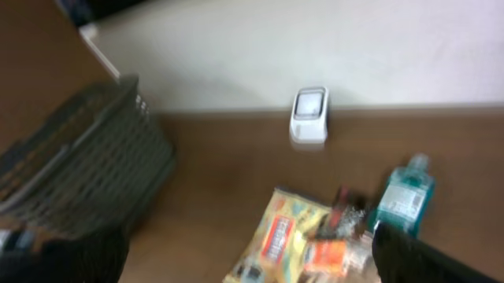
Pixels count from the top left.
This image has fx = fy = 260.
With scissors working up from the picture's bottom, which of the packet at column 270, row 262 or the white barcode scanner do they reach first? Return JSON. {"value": "the packet"}
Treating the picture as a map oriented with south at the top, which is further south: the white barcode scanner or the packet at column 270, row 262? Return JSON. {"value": "the white barcode scanner"}
